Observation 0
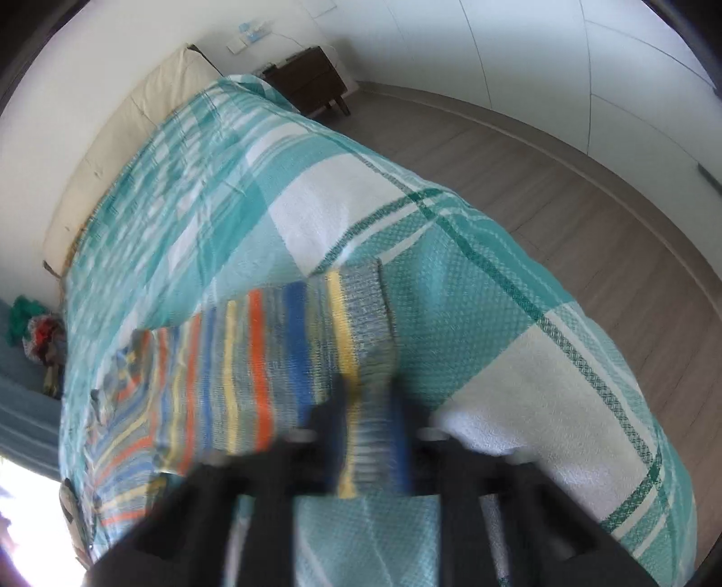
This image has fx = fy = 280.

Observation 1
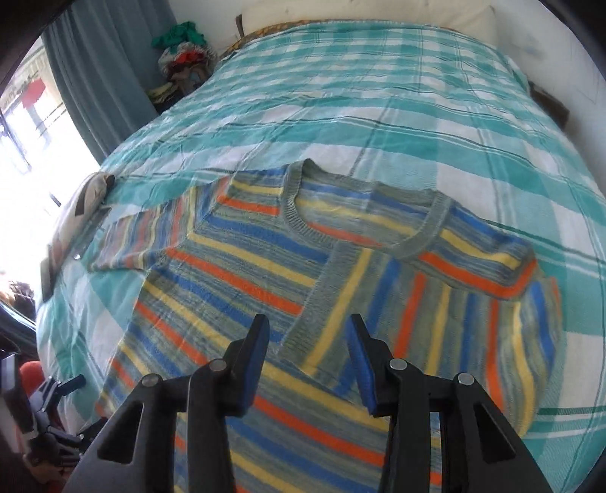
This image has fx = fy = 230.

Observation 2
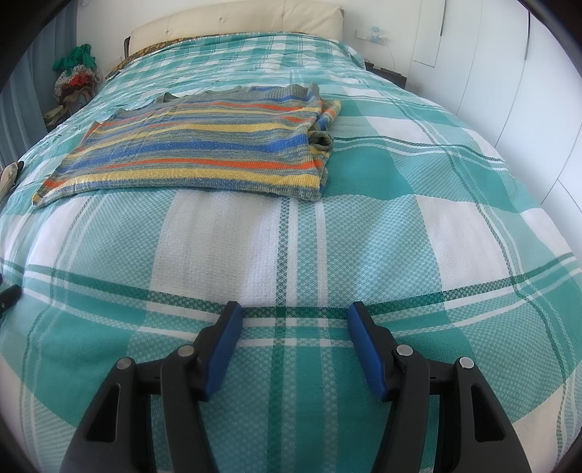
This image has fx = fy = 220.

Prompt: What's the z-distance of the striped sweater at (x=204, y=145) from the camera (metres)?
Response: 0.170

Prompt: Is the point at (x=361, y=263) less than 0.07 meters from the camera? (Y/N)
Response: N.

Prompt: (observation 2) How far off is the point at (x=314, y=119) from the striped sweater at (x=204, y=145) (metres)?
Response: 0.112

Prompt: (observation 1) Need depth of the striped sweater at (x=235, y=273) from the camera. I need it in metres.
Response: 0.214

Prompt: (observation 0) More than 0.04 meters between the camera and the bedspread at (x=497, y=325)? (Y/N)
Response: Y.

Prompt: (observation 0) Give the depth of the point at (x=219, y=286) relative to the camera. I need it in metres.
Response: 0.196

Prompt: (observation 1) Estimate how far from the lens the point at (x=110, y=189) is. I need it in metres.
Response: 0.481

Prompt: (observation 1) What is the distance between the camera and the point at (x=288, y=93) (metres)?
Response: 0.521

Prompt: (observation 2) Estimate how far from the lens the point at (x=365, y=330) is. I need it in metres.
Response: 0.085

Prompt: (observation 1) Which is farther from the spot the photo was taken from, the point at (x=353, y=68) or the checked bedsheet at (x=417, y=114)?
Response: point at (x=353, y=68)

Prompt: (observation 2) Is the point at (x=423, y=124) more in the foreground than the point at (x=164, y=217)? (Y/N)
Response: N.

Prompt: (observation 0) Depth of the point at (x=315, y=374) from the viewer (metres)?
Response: 0.131

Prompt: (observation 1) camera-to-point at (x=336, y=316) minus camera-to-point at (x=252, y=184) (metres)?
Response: -0.107

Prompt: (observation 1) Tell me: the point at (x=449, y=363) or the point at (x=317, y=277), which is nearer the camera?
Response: point at (x=449, y=363)

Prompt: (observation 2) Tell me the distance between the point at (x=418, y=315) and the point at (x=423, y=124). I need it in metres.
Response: 0.273

